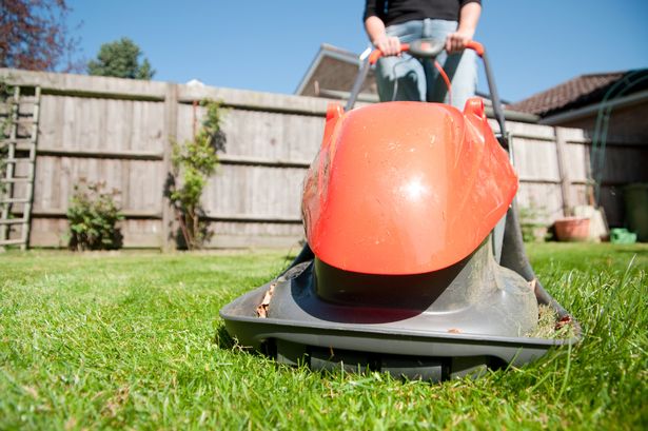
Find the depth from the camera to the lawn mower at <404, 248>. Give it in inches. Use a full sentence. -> The camera depth at the lawn mower at <404, 248> is 40.6 in.
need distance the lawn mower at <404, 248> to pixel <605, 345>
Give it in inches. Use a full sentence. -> The distance of the lawn mower at <404, 248> from pixel <605, 345> is about 14.3 in.
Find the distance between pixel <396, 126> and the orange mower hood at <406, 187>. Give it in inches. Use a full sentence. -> The straight-line distance between pixel <396, 126> and the orange mower hood at <406, 187> is 5.4 in.
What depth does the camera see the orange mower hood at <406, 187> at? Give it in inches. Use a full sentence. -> From where the picture was taken, the orange mower hood at <406, 187> is about 42.0 in away.
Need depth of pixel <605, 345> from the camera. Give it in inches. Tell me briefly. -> From the lens, pixel <605, 345> is about 41.9 in away.
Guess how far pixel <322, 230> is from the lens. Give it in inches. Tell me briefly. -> The camera sees pixel <322, 230> at a depth of 43.5 in.
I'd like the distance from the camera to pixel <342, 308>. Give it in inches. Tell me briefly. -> The camera sees pixel <342, 308> at a depth of 43.2 in.
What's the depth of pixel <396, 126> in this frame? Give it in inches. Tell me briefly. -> The z-distance from the camera to pixel <396, 126> is 45.3 in.
